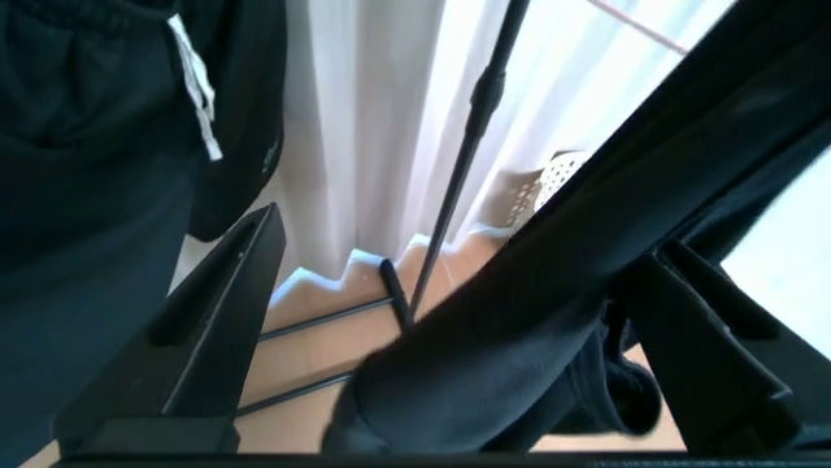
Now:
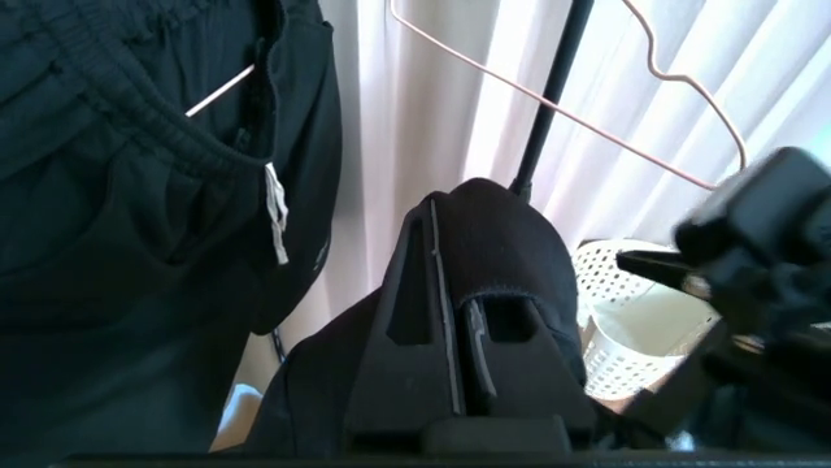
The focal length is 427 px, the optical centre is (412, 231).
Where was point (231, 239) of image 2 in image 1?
[143, 125]
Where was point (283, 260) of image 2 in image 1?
[216, 155]
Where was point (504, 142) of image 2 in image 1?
[480, 33]
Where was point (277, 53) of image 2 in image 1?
out of view
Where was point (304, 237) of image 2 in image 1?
[244, 131]
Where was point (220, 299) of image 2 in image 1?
[136, 197]
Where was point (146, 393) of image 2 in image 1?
[43, 301]
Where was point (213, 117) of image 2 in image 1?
out of view
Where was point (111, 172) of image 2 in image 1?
out of view
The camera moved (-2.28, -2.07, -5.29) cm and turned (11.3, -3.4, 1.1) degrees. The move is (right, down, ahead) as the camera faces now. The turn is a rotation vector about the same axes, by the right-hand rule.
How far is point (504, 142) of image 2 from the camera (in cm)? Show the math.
In image 1: (480, 33)
Lens distortion: small
Without the rotation = (480, 33) rotated by (-11.3, 3.4, -1.1) degrees = (498, 125)
Shift in y = 125 - 142 = -17 px
Pixels from centre = 125 - 231 = -106 px
Depth = (focal length × move down - pixels from centre × move ahead) / shift = (427 × (-2.07) - (-106) × (-5.29)) / (-17) = (-883.89 - 560.74) / (-17) = -1444.63 / (-17) = 85.0 cm
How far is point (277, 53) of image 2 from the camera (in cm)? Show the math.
In image 1: out of view, so can't triangulate
Estimated depth ≈ 42.1 cm
